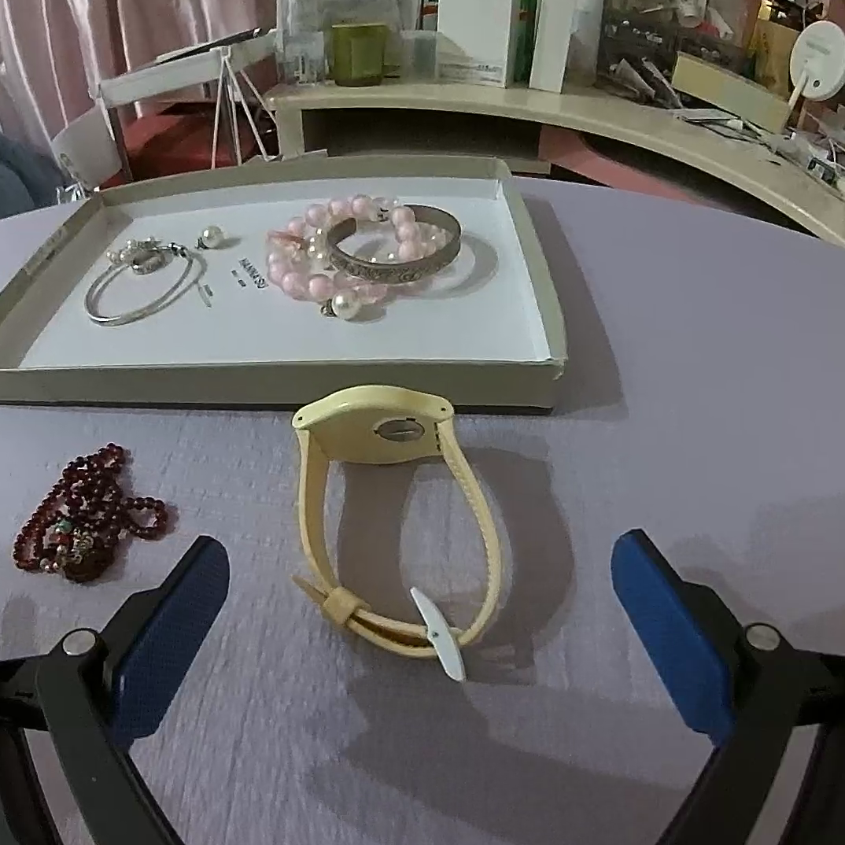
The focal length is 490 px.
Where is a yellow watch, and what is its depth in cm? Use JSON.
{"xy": [375, 425], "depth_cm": 13.8}
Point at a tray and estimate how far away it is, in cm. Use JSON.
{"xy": [481, 340], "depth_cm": 20.4}
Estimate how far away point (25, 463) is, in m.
0.158
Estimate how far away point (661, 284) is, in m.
0.239
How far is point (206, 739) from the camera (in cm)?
10.1
